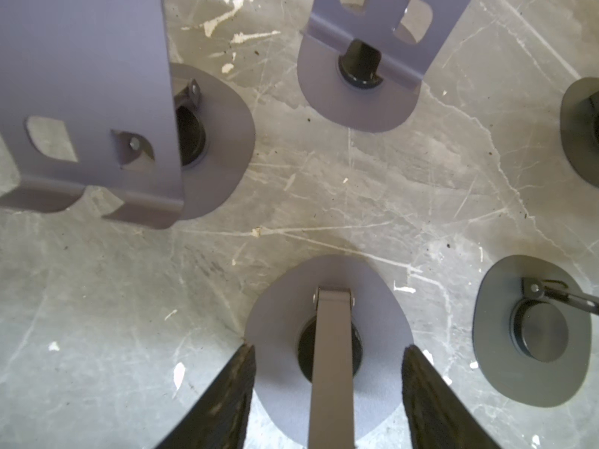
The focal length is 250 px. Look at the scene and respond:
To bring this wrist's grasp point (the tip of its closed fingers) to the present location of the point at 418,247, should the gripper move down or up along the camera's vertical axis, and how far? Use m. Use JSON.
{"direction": "up", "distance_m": 0.035}

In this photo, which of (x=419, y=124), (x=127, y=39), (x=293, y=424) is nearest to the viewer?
(x=127, y=39)

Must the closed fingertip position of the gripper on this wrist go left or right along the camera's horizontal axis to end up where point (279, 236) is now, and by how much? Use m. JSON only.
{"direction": "left", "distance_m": 0.020}

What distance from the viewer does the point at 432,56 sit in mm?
104

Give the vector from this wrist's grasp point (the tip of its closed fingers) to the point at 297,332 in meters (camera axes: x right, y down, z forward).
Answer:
(-0.010, 0.007, 0.042)

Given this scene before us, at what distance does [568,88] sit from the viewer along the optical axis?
16.4 centimetres

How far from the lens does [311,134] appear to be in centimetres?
15.1

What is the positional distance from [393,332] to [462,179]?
101 mm

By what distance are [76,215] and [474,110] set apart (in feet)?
0.802

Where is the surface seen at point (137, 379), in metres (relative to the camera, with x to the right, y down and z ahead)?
(-0.079, 0.072, 0.135)

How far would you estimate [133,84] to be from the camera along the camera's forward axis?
0.264ft

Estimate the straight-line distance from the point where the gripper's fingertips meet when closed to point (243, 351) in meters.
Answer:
0.030

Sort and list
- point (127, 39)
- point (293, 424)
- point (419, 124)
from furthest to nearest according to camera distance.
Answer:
point (419, 124) > point (293, 424) > point (127, 39)

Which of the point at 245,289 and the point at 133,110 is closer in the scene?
the point at 133,110

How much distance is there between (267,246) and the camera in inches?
5.65

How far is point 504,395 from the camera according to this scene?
0.140 m

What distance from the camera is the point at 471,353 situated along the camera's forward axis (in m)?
0.142

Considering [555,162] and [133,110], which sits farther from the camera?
[555,162]

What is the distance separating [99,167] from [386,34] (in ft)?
0.408

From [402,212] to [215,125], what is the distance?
12.1cm

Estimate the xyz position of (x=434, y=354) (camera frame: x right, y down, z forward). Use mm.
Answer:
(80, 71, 141)

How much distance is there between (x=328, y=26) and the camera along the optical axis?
111 millimetres

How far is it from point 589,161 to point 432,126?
0.398 ft

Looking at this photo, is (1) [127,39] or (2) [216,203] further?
(2) [216,203]

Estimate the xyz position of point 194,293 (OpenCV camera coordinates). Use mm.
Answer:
(-55, 34, 140)

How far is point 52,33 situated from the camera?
75 mm

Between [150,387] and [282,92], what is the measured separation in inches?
6.50
